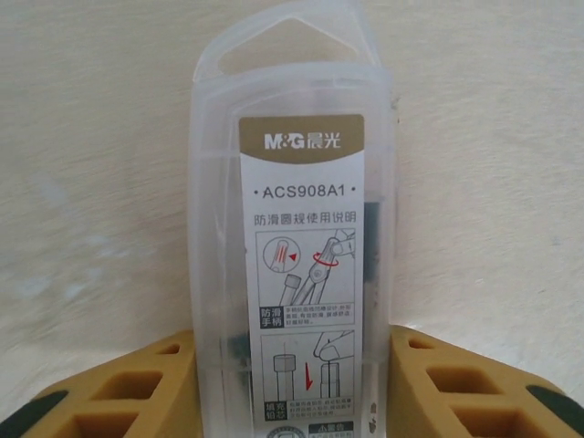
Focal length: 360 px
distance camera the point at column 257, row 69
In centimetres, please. 8.7cm or so.
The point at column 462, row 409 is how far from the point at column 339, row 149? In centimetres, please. I get 5.0cm.
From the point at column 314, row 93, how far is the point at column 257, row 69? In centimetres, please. Straight line: 2.2cm.
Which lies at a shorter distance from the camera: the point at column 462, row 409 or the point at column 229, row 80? I'd say the point at column 462, row 409.
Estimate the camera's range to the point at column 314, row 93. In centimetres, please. Somewhere near 7.2cm.
